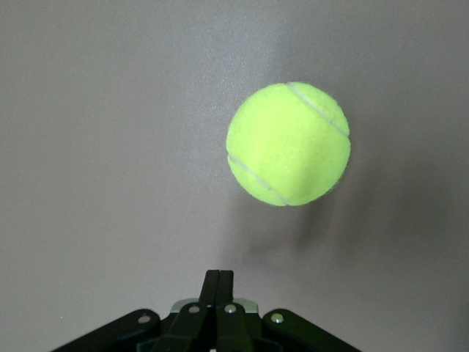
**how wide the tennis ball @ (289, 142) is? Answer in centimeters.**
5.9

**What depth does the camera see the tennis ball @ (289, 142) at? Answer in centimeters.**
12.3

